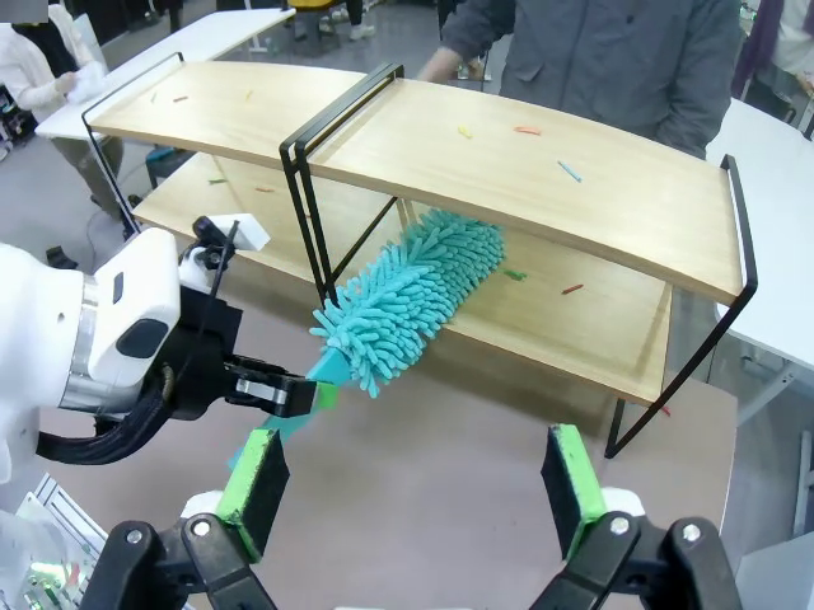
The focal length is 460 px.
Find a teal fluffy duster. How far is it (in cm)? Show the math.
Pixel: (394, 308)
Opposite edges: (379, 258), (443, 322)
Span in the image = √((443 − 379)² + (322 − 258)²) = 91 px
Actual span ≈ 9.2 cm
Distance = focal length × actual span / span in the image = 460 × 9.2 / 91 = 46.5 cm
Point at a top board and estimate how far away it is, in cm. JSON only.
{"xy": [649, 209], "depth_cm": 35.7}
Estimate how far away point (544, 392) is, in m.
0.628
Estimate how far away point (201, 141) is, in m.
0.443
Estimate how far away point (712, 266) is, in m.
0.317
